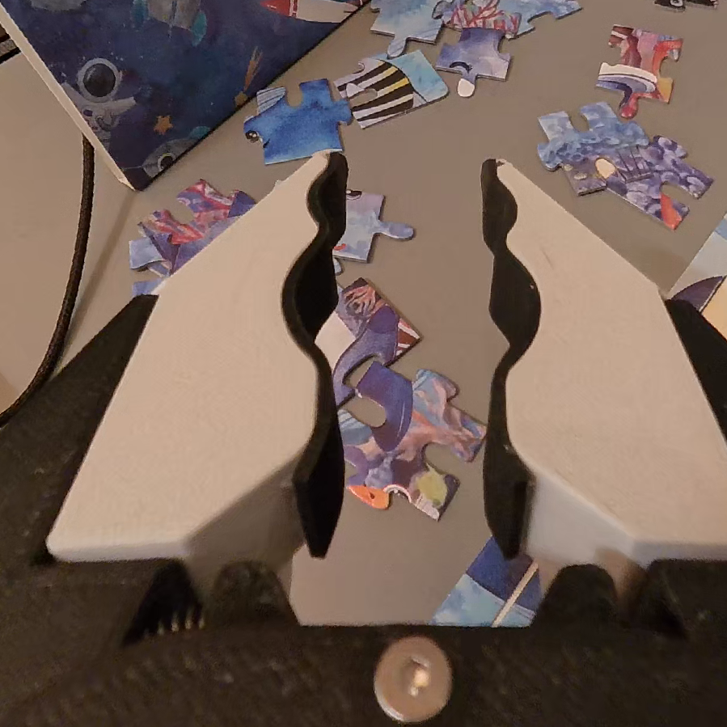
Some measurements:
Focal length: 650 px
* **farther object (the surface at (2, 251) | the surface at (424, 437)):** the surface at (2, 251)
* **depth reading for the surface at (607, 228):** 24.7 centimeters
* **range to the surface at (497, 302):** 11.0 centimeters
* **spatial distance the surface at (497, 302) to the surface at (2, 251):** 23.4 centimeters
